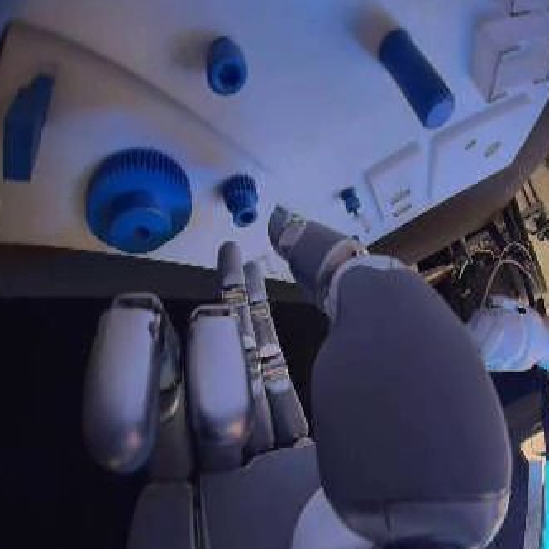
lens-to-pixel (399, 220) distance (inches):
11
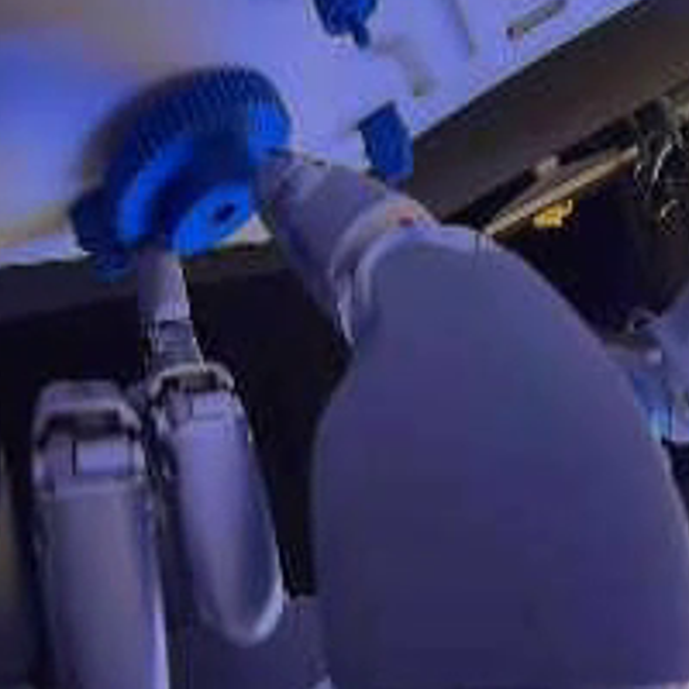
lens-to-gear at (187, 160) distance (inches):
5
